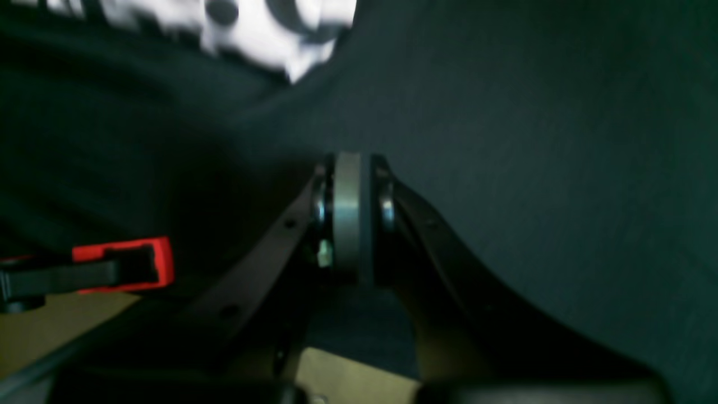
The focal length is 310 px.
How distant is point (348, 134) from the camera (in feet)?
0.540

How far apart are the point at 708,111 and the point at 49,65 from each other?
1.163 ft

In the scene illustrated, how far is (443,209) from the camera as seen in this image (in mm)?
167

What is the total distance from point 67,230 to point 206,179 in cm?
9.3

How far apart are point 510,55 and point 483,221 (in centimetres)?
8.6

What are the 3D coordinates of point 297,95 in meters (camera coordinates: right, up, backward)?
(-0.033, 0.057, -0.164)

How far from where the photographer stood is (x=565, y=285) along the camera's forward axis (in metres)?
0.168

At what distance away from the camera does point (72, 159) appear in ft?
0.570

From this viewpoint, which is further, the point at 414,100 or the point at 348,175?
the point at 414,100

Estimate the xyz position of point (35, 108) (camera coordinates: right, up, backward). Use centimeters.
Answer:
(-18.4, 5.3, -17.1)

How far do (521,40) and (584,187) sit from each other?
0.272 feet

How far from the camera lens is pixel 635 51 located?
153 mm

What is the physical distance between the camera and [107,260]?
0.503ft

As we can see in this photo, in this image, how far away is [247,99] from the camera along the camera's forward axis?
165mm

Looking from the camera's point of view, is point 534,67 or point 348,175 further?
point 534,67

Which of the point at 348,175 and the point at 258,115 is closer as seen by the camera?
the point at 348,175

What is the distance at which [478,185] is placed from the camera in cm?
16.4

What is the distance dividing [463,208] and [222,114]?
140 mm

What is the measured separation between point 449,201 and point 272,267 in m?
0.120

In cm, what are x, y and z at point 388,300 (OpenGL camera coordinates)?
(1.6, -5.6, -17.4)

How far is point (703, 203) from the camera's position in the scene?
160mm
